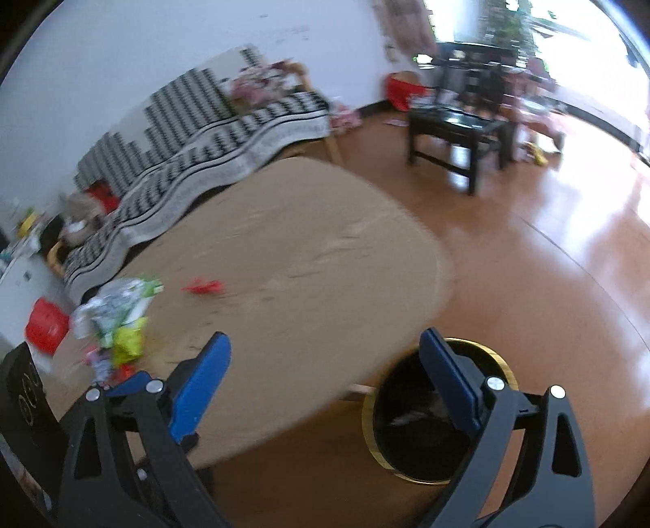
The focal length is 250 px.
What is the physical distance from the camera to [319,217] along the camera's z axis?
1.192ft

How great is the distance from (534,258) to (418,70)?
2.08 m

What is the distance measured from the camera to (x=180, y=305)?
34.1 cm

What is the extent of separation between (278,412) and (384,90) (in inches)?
91.05

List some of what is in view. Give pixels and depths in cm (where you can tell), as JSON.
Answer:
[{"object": "single red wrapper", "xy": [203, 286], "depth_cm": 34.0}, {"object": "black-and-white zigzag cover", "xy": [203, 122], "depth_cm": 114.9}, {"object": "dark low table", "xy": [459, 122], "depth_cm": 82.2}, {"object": "red bag", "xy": [400, 91], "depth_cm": 162.1}, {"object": "shiny wooden floor", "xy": [568, 244]}, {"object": "beige round table", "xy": [304, 244], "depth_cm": 33.6}]

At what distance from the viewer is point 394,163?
48.21 inches

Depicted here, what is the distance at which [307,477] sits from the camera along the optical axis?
476mm

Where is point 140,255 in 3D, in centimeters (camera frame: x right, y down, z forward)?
(-48.6, -2.8, 52.1)

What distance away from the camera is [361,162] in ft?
4.35

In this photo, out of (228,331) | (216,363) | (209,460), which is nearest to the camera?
(216,363)

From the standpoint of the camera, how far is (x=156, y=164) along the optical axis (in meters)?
1.14

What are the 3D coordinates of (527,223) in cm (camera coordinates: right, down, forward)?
(78.7, -16.7, 72.9)

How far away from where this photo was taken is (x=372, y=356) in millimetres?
212

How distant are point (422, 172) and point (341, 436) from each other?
3.793ft

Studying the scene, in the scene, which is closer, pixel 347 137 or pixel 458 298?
pixel 458 298

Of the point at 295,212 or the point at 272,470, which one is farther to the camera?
the point at 272,470

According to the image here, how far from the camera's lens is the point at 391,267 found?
0.879 feet

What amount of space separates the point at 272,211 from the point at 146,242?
2.822 ft
